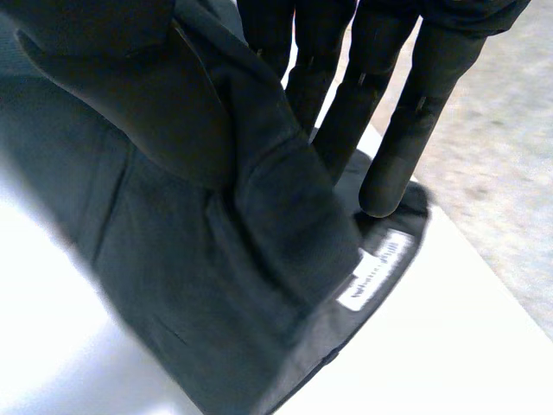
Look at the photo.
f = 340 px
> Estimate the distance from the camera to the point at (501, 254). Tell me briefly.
59cm from the camera.
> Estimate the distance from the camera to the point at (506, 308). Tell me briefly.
56cm from the camera.
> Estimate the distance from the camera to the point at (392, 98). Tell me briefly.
68cm from the camera.
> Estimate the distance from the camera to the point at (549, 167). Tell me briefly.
53cm from the camera.
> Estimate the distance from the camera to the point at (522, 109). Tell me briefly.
54cm from the camera.
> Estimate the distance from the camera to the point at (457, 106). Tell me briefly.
60cm from the camera.
